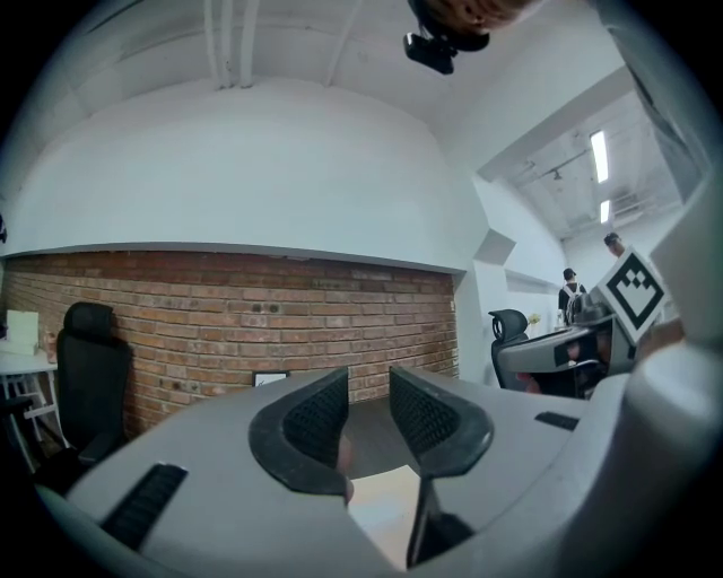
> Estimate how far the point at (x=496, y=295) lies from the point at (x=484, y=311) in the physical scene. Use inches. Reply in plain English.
The direct distance between the point at (x=484, y=311) and the point at (x=496, y=295) works out to 7.9 inches.
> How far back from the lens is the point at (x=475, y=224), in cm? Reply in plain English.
Relative to the camera, the point at (x=475, y=224) sits at a depth of 89.3 centimeters.
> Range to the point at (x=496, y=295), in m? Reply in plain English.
The point at (x=496, y=295) appears at a camera distance of 0.943 meters.
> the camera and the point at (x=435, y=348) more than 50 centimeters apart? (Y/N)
Y.
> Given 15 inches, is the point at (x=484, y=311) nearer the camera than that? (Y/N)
N.
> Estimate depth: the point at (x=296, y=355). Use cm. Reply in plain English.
Looking through the camera, the point at (x=296, y=355) is about 65.7 centimeters away.
